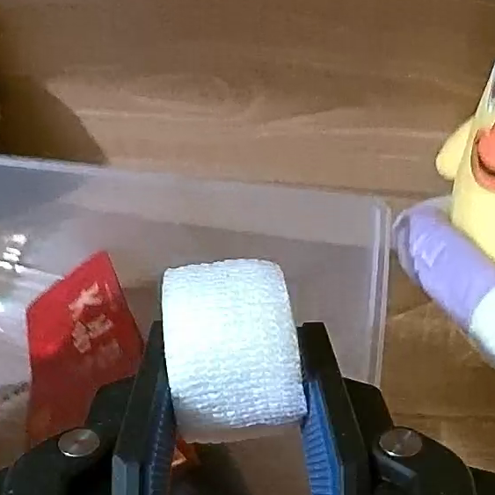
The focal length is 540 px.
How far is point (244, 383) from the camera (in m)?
0.096
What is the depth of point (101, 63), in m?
0.330
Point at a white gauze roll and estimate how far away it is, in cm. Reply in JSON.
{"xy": [229, 327], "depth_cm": 10.0}
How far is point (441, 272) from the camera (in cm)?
18.4
